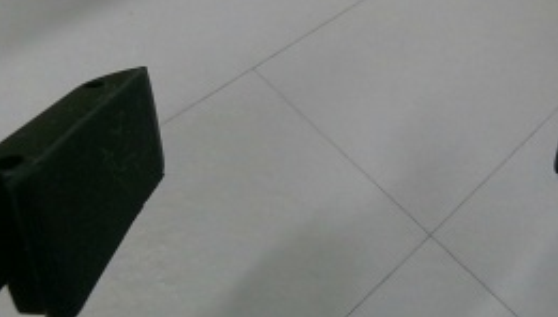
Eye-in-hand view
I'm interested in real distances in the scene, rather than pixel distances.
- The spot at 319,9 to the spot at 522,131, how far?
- The distance is about 0.10 m.
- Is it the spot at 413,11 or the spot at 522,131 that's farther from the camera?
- Farther: the spot at 413,11
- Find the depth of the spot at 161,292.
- That's 0.14 m.
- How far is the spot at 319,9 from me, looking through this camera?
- I'd estimate 0.20 m.
